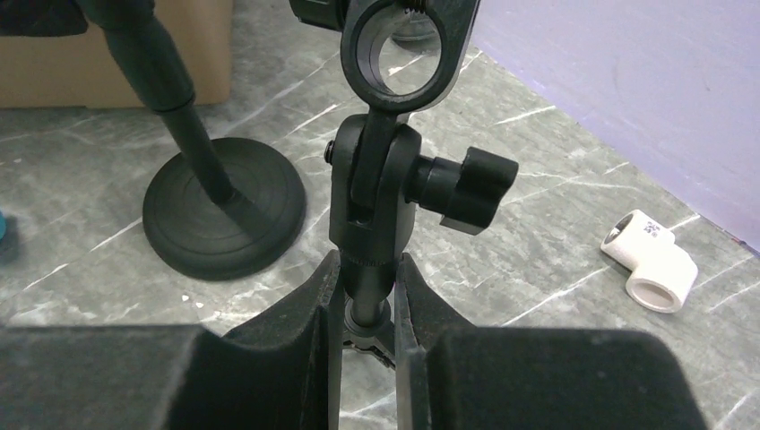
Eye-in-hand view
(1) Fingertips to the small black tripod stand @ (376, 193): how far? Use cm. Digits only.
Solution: 5.6
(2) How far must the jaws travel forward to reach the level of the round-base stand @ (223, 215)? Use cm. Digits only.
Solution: 8.5
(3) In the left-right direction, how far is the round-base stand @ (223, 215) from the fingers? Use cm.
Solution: 10.5 left
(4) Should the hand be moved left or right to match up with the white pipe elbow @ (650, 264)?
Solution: right
